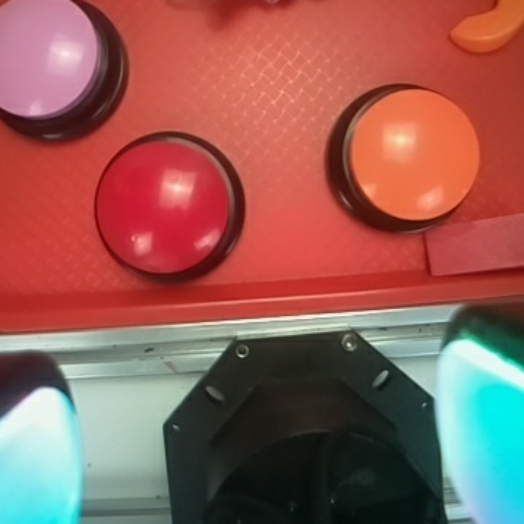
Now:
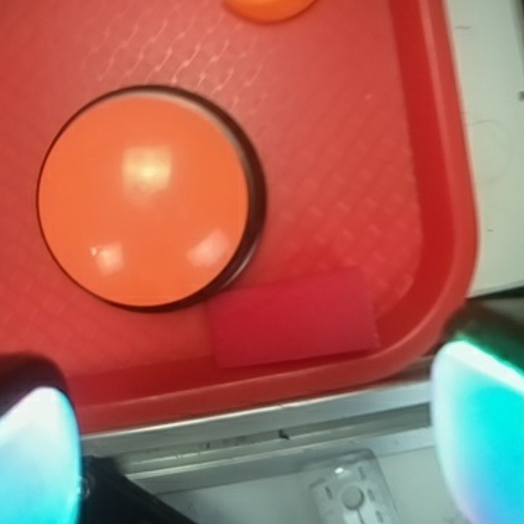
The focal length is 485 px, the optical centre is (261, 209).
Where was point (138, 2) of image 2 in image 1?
[395, 31]
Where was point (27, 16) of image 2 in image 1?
[323, 32]
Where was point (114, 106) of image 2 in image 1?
[406, 93]
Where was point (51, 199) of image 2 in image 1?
[363, 146]
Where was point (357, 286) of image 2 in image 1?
out of view
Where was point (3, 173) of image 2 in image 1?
[300, 132]
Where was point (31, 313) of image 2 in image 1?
[309, 227]
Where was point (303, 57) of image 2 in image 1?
[496, 78]
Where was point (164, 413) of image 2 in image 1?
[397, 300]
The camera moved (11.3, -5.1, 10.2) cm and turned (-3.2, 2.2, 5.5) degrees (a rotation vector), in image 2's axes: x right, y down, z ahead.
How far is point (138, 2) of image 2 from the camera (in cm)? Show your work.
Match in image 1: (395, 31)
Lens distortion: small
Corrected for the turn = (395, 31) rotated by (3.2, -2.2, -5.5) degrees = (359, -10)
Disparity in x = 359 - 138 = 221 px
Pixels from centre = 359 - 261 = 98 px
Depth = (focal length × move right - pixels from centre × move ahead) / disparity = (485 × 11.3 - 98 × 10.2) / 221 = (5480.5 - 999.6) / 221 = 4480.9 / 221 = 20.3 cm
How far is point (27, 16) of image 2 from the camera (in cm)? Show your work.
Match in image 1: (323, 32)
Lens distortion: too large to triangulate
Depth ≈ 19.5 cm
